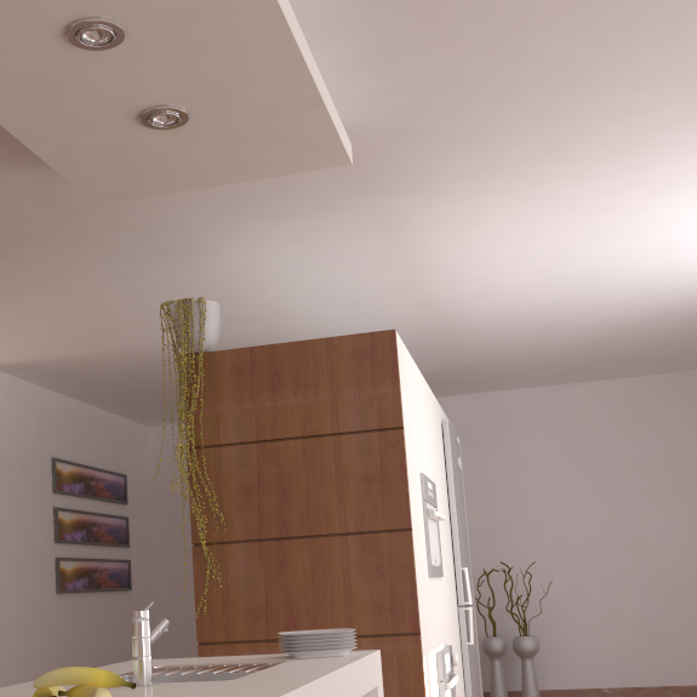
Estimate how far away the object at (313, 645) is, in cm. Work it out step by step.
Opposite edges: (280, 648), (356, 643)
True size ≈ 22.7 cm
Size in pixels = sqrt((356 - 280)^2 + (648 - 643)^2) = 76 px
Focal length ≈ 1070 px
Distance = focal length * true size / size in pixels = 1070 * 22.7 / 76 = 319.6 cm
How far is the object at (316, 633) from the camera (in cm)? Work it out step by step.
Opposite edges: (278, 636), (355, 632)
True size ≈ 22.8 cm
Size in pixels = sqrt((355 - 278)^2 + (636 - 632)^2) = 77 px
Distance = focal length * true size / size in pixels = 1070 * 22.8 / 77 = 316.8 cm
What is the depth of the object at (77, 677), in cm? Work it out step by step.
Opposite edges: (33, 683), (135, 684)
True size ≈ 20.6 cm
Size in pixels = sqrt((135 - 33)^2 + (684 - 683)^2) = 102 px
Distance = focal length * true size / size in pixels = 1070 * 20.6 / 102 = 216.1 cm
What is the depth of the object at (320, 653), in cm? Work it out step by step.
Opposite edges: (281, 651), (352, 651)
True size ≈ 20.9 cm
Size in pixels = 352 - 281 = 71 px
Distance = focal length * true size / size in pixels = 1070 * 20.9 / 71 = 315.0 cm
